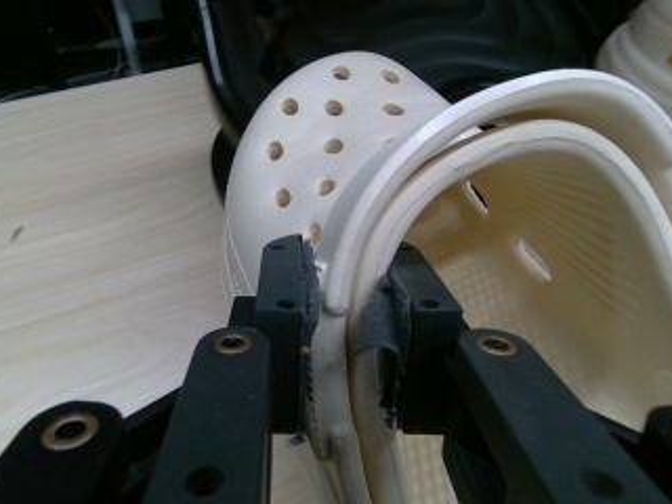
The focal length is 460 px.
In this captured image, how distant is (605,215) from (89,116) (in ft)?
1.548

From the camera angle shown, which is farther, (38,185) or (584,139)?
(38,185)

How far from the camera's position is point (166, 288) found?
305 millimetres

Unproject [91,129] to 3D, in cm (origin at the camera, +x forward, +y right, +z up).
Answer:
(42.9, -24.1, 12.1)

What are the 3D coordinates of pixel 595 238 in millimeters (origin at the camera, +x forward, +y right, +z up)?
(135, 73, 4)

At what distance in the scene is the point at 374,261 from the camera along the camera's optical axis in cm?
9.0

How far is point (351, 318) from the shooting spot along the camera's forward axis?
0.089m

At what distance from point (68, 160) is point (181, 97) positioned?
142 mm

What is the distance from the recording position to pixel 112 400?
24.9cm

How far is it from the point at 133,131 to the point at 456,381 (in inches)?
17.39

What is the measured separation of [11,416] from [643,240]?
29.7 cm

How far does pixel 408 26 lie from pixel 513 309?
204 millimetres

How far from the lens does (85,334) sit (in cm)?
27.6

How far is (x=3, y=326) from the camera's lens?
0.275 meters

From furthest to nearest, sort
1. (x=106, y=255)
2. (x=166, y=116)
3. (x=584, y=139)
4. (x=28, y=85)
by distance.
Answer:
(x=28, y=85) > (x=166, y=116) > (x=106, y=255) > (x=584, y=139)

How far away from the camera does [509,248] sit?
0.178 meters

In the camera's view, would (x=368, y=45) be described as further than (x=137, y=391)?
Yes

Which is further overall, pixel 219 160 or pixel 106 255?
pixel 219 160

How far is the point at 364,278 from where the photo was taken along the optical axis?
0.090 metres

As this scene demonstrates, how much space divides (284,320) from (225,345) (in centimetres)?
1.2

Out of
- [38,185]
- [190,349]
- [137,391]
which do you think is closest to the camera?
[137,391]

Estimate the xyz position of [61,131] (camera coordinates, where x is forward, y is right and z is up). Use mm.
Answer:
(424, -269, 119)

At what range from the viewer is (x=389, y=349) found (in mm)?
81
